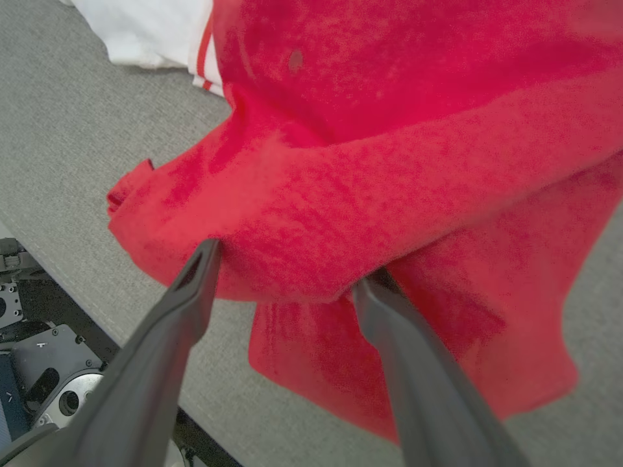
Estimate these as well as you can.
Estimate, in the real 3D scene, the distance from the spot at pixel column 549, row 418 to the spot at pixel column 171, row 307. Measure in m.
Estimated: 0.152 metres.
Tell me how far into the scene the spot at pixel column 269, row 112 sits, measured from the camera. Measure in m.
Roughly 0.137 metres from the viewpoint.
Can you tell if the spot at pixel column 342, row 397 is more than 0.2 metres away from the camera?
no
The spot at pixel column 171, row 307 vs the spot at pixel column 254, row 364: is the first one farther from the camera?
no
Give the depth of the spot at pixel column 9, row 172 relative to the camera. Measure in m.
Somewhere near 0.151 metres.
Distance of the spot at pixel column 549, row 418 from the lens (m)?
Somewhere near 0.132 metres.
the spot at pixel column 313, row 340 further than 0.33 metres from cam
no
